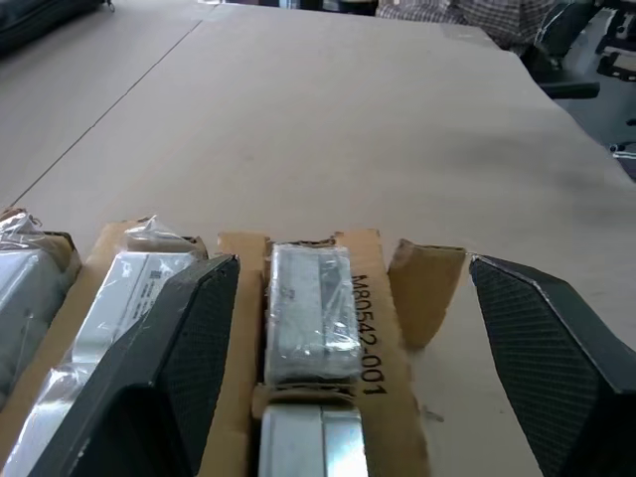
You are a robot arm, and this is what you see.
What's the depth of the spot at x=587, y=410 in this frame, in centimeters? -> 6
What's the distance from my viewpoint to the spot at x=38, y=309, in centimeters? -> 12
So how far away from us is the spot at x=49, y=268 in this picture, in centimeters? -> 13
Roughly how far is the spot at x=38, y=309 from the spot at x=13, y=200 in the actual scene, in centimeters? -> 14
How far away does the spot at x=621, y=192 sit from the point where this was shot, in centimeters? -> 26
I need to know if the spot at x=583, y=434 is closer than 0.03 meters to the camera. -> no
